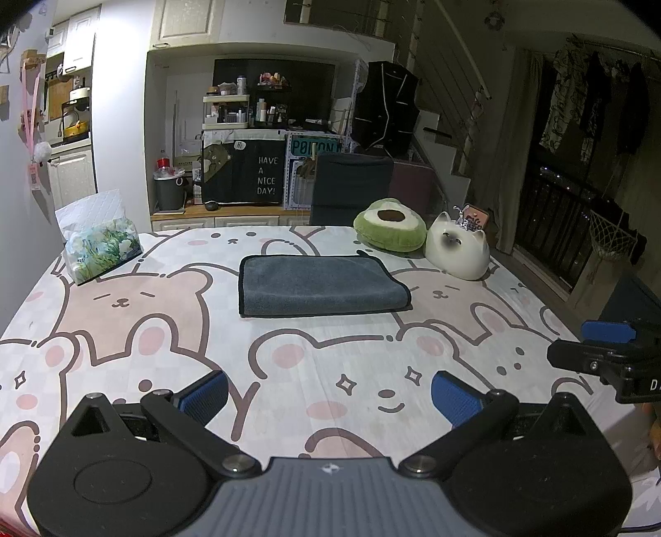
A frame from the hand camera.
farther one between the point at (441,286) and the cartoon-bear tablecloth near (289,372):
point at (441,286)
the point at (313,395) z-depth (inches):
14.8
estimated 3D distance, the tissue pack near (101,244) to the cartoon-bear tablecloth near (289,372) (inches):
18.9
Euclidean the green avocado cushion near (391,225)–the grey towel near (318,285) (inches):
9.7
